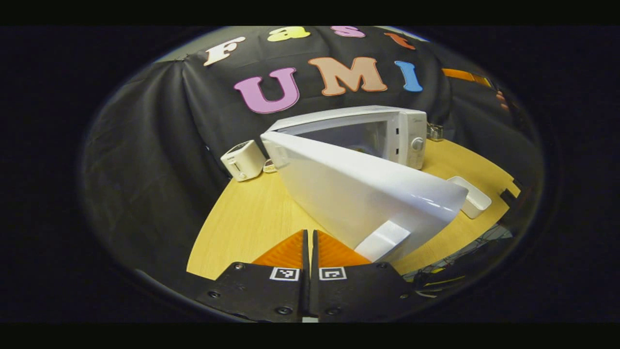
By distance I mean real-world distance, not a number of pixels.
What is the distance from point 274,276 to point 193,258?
0.406 meters

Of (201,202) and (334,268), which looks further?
(201,202)

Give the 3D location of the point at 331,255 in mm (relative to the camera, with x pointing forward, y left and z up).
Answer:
(96, -15, -62)

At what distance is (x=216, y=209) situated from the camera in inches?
18.94

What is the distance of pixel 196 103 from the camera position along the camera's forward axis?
543 mm

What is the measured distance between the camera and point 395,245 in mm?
93

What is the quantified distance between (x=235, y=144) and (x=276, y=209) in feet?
1.731

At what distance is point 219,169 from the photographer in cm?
82.8

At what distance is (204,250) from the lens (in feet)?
0.982

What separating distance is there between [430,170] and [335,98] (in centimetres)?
54.3

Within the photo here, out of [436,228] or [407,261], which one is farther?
[407,261]

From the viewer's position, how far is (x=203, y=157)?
698mm

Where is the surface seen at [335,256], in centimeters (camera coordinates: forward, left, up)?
(9.4, -1.8, -6.3)

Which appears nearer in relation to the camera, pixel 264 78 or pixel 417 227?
pixel 417 227

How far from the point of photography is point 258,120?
2.215 feet

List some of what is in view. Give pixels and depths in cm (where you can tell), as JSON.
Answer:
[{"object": "white rectangular dish", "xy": [472, 196]}, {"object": "wooden table", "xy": [242, 218], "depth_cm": 40.9}, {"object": "white microwave", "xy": [407, 135], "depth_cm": 32.8}, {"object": "white toaster", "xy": [242, 160], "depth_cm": 58.2}]

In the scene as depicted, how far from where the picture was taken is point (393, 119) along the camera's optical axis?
0.326 meters

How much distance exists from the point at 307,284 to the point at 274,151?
0.863ft
